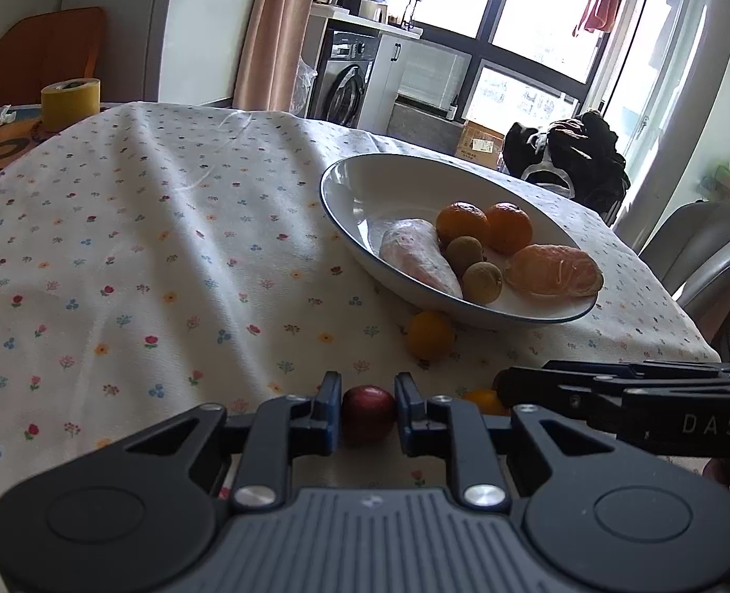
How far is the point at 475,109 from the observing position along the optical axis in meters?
2.54

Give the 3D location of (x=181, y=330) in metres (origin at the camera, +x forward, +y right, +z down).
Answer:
(0.173, -0.088, 0.017)

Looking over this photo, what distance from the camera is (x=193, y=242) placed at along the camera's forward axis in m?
0.21

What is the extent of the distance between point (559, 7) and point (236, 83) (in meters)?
2.29

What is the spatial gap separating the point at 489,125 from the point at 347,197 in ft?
8.98

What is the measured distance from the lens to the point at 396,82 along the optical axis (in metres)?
2.38

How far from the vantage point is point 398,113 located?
103.23 inches

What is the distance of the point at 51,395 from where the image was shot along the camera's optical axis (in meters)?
0.12

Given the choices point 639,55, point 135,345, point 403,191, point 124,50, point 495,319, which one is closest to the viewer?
point 135,345

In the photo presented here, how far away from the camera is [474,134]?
2269 millimetres

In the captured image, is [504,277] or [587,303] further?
[504,277]

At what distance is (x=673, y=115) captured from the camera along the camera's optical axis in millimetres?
868

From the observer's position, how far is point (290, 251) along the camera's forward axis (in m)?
0.24

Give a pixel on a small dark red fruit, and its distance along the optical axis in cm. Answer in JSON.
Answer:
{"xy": [367, 411], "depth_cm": 13.1}

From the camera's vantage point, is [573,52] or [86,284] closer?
[86,284]

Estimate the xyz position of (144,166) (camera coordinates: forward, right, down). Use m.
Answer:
(0.267, -0.179, -0.104)

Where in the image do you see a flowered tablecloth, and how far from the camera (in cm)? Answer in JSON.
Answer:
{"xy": [138, 263], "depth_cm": 19.7}

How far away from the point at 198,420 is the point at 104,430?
78mm

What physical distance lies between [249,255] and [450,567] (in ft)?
0.70
